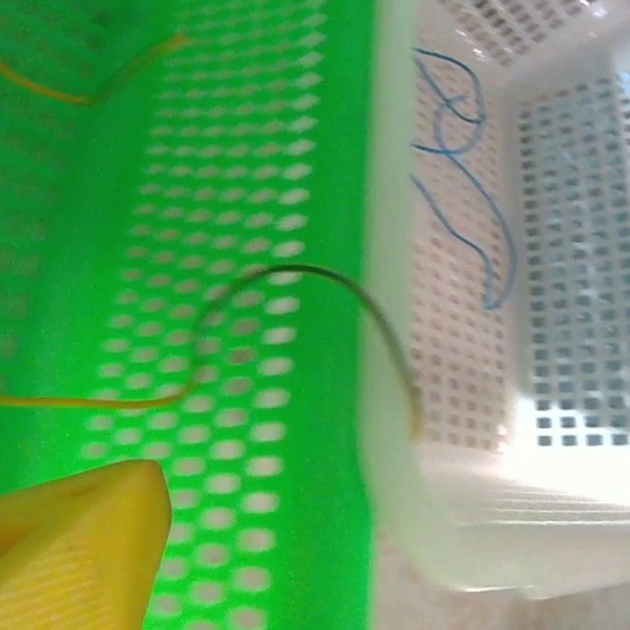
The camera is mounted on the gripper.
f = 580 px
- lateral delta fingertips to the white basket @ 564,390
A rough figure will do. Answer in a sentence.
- The TCP must translate sideways to align with the white basket @ 564,390, by 10 centimeters to the right.
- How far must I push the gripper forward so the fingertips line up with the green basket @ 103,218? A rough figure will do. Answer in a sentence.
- Projected onto the approach axis, the distance from the fingertips to the green basket @ 103,218 comes to 10 centimeters.
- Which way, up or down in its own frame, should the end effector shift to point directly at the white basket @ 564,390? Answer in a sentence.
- For pointing at the white basket @ 564,390, the required vertical shift in gripper coordinates is down.
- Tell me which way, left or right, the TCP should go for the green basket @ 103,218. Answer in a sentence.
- To reach the green basket @ 103,218, the hand has to go left.
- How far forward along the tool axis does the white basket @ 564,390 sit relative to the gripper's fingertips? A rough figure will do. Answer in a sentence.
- Measured along the approach axis, the fingertips are short of the white basket @ 564,390 by 21 centimeters.
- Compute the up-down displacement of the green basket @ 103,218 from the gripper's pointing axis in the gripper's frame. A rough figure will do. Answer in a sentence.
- According to the wrist camera, the green basket @ 103,218 sits relative to the claw's center line at 1 centimeter up.
